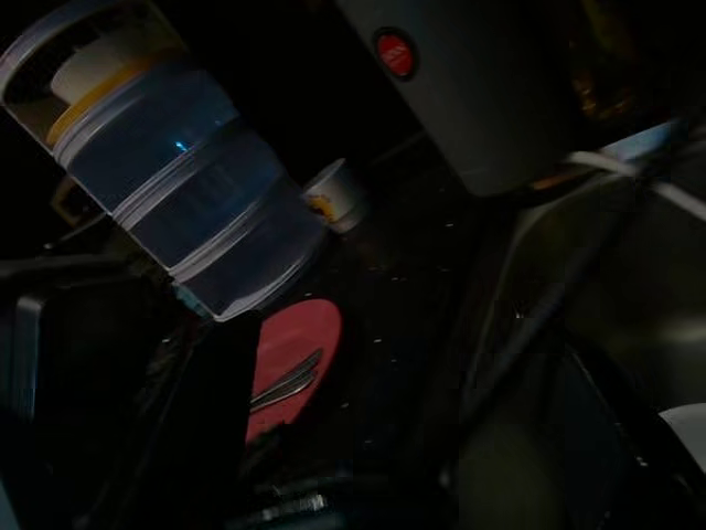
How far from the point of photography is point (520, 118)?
383 millimetres

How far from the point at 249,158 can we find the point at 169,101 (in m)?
0.12

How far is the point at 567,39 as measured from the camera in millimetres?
377

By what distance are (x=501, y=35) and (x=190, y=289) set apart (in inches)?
20.38

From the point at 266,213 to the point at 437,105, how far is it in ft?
1.01

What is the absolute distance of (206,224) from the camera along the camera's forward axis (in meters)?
0.60

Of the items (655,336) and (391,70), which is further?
(655,336)

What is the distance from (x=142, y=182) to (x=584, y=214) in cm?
52.1

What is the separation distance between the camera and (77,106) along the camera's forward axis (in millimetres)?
547

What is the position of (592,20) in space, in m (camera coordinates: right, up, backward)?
(0.198, 0.196, -0.364)

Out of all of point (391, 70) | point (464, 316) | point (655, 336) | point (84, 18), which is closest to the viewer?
point (464, 316)

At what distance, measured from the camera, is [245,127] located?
2.101ft

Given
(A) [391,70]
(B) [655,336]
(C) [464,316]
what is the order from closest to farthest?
(C) [464,316]
(A) [391,70]
(B) [655,336]

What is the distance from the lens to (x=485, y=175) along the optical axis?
0.42m

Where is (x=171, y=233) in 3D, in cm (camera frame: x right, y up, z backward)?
(-24.6, 3.3, -59.9)

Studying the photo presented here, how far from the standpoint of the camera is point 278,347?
0.47 m

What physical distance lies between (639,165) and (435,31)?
0.21m

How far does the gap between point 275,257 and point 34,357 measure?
0.51m

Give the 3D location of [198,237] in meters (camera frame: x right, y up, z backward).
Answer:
(-0.211, 0.027, -0.601)

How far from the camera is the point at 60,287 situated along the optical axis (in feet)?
0.42

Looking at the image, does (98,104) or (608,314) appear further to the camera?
(98,104)

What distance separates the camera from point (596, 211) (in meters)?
0.41

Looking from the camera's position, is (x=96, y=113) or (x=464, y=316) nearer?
(x=464, y=316)
